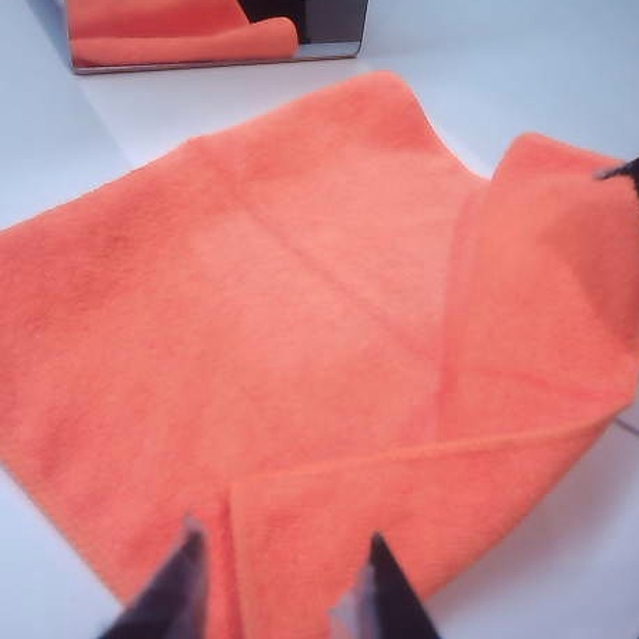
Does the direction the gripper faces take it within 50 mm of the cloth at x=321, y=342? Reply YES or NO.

NO.

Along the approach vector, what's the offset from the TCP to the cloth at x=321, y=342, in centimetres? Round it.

17 cm.

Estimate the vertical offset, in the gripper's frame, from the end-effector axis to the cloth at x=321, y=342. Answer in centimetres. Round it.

Down: 7 cm.

